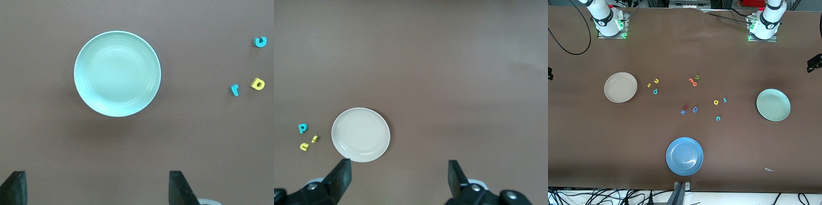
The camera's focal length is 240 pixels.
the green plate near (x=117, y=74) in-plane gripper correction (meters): 0.017 to the right and 0.051 up
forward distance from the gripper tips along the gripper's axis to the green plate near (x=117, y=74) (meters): 0.411
